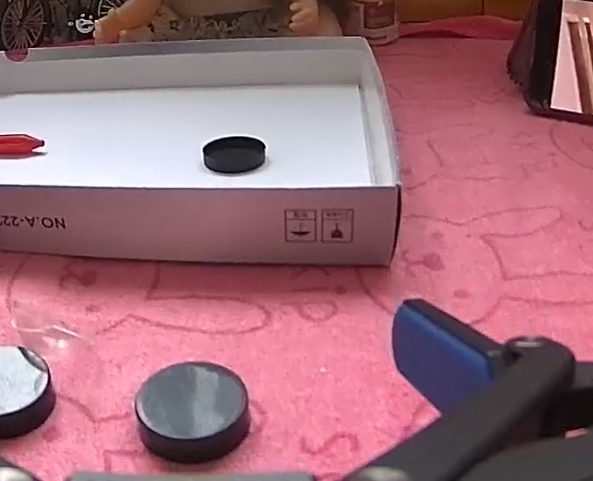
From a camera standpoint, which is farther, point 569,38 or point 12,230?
point 569,38

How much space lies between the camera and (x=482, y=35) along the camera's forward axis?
56.2cm

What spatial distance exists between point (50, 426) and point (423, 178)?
21.8cm

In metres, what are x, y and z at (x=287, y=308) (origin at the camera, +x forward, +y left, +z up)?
(0.242, 0.003, -0.025)

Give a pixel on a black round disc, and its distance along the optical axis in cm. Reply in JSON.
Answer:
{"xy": [192, 412], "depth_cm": 18.3}

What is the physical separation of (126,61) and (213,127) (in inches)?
4.50

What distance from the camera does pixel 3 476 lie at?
0.058m

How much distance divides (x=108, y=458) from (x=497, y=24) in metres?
0.520

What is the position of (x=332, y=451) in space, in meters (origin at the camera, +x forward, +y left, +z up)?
(0.184, -0.012, -0.062)

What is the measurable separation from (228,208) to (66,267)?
0.244 feet

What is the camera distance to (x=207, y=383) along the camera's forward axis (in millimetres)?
193

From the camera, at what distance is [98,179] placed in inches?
12.99

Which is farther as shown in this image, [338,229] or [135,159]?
[135,159]

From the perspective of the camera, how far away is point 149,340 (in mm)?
226

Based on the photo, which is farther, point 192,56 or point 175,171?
point 192,56

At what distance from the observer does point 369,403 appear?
200 mm

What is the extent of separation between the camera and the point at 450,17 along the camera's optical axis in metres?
0.577

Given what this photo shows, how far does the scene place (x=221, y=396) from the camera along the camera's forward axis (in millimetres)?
189
